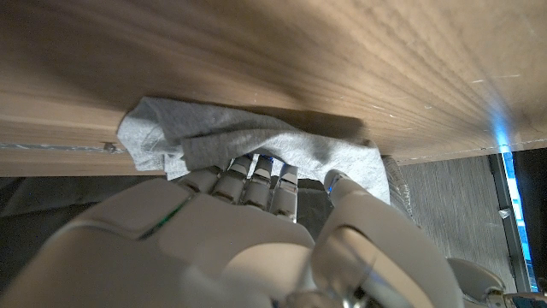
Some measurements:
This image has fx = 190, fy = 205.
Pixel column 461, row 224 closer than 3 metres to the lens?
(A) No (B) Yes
B
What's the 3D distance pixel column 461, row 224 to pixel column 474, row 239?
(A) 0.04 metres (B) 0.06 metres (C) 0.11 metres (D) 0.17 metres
C
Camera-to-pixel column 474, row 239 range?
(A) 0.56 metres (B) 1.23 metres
B
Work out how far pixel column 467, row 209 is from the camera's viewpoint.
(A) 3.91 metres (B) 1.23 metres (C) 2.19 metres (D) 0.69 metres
B
